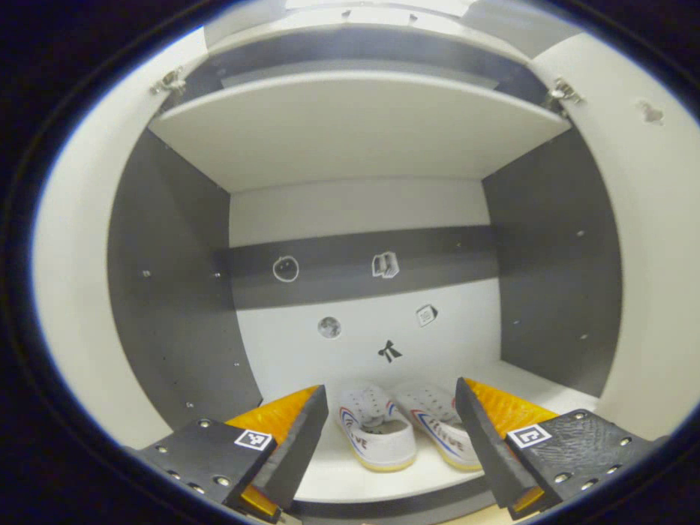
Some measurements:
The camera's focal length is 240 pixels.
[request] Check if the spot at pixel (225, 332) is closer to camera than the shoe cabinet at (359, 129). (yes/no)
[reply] no
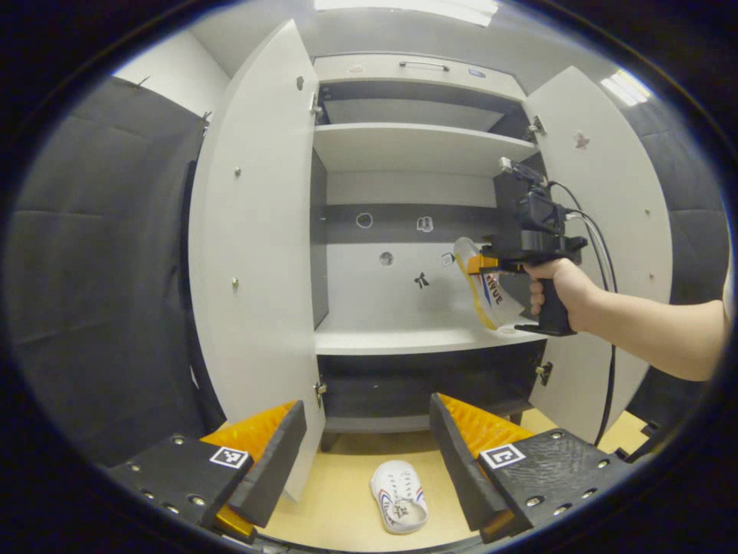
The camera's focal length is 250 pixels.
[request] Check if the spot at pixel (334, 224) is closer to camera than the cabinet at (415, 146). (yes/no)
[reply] no
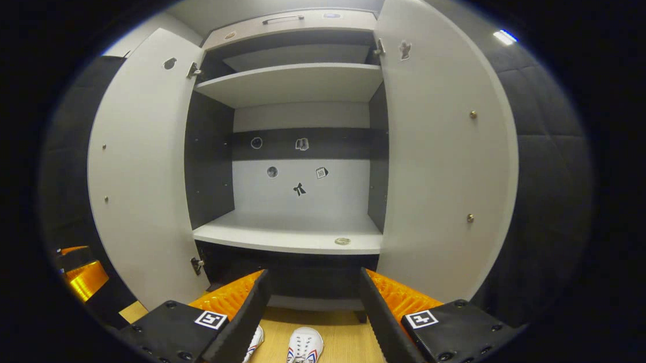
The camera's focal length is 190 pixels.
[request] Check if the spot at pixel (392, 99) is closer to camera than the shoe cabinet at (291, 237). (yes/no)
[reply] yes
